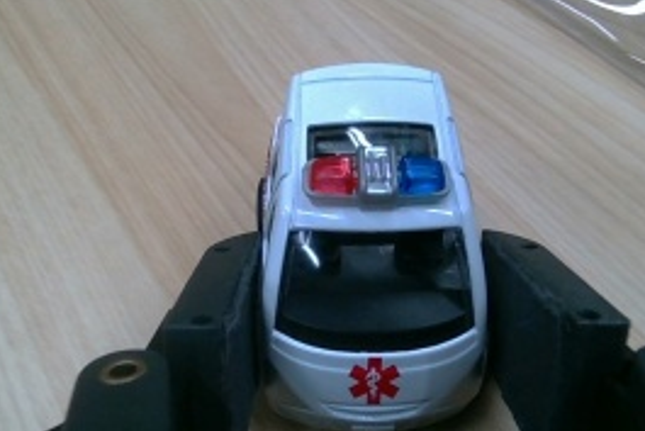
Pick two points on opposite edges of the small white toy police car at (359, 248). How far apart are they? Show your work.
True size ≈ 3.4 cm
Endpoints: (264, 253), (477, 242)
Apparent size = √((477 - 264)² + (253 - 242)²) = 213 px
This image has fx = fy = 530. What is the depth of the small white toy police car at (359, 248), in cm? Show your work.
Depth = focal length · true size / apparent size = 530 · 3.4 / 213 = 8.5 cm
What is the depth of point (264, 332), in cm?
8.4
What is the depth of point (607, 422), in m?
0.07
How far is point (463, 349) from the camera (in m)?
0.08
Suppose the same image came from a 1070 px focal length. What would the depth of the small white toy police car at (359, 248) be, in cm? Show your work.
Depth = focal length · true size / apparent size = 1070 · 3.4 / 213 = 17.1 cm
